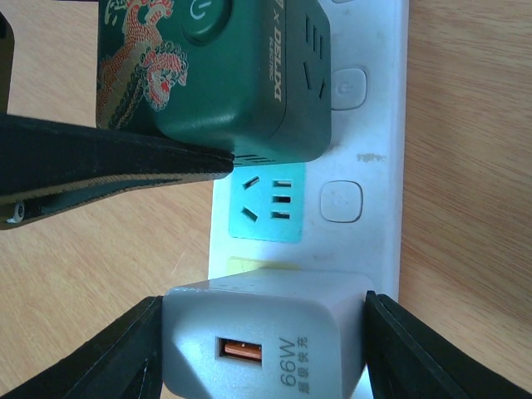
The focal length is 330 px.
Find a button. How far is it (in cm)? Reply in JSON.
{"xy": [350, 82], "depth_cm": 11.9}
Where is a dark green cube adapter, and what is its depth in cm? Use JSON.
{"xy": [229, 75], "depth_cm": 7.2}
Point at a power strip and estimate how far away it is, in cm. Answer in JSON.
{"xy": [347, 230], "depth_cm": 11.7}
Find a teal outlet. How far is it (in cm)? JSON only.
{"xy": [267, 193], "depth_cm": 13.2}
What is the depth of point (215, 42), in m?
0.073
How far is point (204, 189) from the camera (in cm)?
18.9
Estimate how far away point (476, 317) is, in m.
0.123
